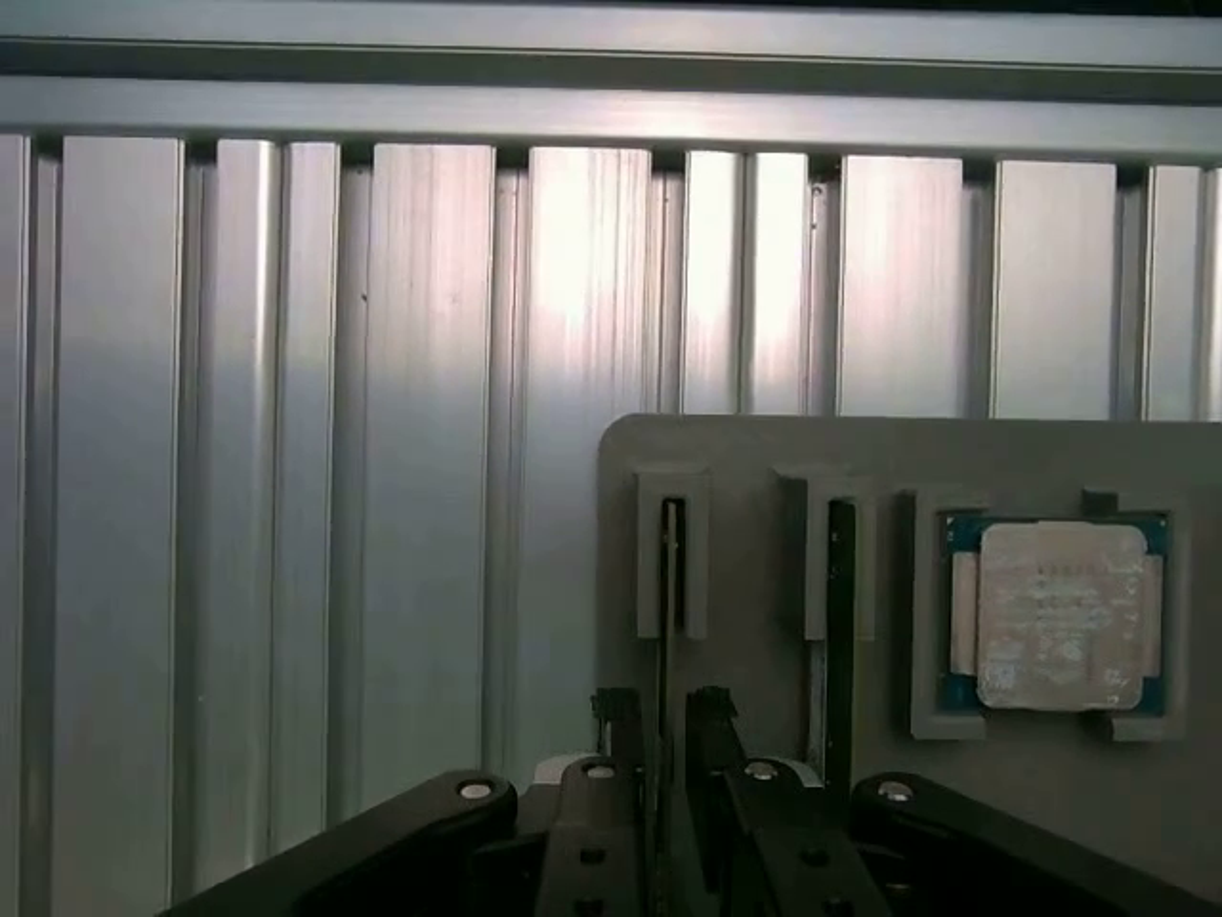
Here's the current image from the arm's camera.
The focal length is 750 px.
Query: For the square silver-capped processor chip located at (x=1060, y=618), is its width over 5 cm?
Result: No.
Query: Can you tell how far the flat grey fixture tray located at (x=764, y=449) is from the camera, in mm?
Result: 185 mm.
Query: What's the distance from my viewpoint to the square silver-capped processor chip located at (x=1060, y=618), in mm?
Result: 170 mm.
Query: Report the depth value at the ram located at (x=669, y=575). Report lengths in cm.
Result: 15.8 cm.
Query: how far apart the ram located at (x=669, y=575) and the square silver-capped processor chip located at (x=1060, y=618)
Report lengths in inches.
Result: 3.6 in.
